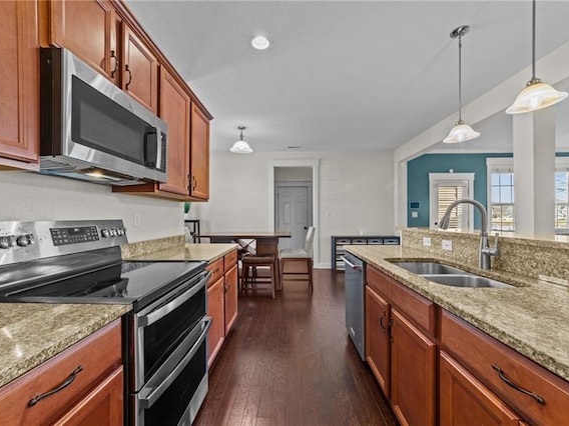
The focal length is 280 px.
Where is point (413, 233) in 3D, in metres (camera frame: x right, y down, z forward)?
(1.20, 0.19, 2.67)

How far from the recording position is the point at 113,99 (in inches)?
52.9

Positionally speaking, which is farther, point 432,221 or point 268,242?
point 432,221

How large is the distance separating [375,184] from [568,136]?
11.4 feet

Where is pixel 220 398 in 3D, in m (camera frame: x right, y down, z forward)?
(-0.40, 1.17, 1.78)

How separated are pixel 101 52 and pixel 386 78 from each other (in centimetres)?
247

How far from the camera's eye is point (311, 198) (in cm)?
725

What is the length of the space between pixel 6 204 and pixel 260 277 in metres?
3.50

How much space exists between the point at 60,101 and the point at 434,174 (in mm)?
6522

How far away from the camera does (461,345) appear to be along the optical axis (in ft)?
3.13

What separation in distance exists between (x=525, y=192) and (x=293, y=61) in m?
2.55

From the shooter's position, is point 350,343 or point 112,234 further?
point 350,343

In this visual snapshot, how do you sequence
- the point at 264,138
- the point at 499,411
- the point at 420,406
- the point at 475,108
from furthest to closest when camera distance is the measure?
the point at 264,138 → the point at 475,108 → the point at 420,406 → the point at 499,411

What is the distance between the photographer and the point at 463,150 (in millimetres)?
6088

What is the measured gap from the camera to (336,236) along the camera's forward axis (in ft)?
18.6

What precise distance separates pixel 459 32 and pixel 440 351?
224 cm

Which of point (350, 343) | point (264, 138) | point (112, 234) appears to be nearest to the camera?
point (112, 234)

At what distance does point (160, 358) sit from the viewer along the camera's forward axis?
45.7 inches

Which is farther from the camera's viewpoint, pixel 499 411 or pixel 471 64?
pixel 471 64

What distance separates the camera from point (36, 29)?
100 cm

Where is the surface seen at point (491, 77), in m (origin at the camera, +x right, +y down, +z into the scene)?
(2.05, -1.34, 2.83)

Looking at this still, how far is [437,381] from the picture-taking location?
1.11m

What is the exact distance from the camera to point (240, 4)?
181 centimetres
